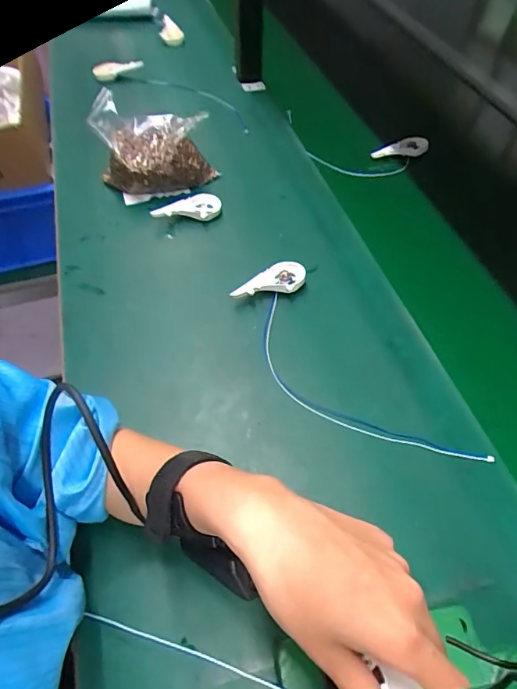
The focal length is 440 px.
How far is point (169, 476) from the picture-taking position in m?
0.263

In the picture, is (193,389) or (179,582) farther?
(193,389)

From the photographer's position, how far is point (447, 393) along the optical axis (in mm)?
449

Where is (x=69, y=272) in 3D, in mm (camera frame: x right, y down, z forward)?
(-242, -93, 558)

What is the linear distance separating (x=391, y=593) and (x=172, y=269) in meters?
0.465

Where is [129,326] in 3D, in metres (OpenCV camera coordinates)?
(-0.151, -0.022, 0.511)

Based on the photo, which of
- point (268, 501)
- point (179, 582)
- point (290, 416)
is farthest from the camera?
point (290, 416)

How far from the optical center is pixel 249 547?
0.208m

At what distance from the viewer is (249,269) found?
54.9 centimetres

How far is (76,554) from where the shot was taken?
35.1 cm

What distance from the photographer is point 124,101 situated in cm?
92.5

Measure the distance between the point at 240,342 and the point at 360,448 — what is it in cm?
17.3

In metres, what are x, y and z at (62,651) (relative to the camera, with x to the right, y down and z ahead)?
(-0.108, 0.169, 0.240)

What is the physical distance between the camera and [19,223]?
0.859m

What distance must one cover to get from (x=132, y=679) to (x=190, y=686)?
43 mm

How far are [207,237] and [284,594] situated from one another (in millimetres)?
494

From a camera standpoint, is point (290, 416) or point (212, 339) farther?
point (212, 339)

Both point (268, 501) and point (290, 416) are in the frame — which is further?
point (290, 416)

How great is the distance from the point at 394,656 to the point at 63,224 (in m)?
0.621

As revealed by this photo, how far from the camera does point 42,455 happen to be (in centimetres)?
28.7

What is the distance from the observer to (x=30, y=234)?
86.4cm

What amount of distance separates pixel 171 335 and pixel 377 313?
0.243 m

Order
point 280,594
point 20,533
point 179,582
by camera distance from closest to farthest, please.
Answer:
1. point 280,594
2. point 20,533
3. point 179,582
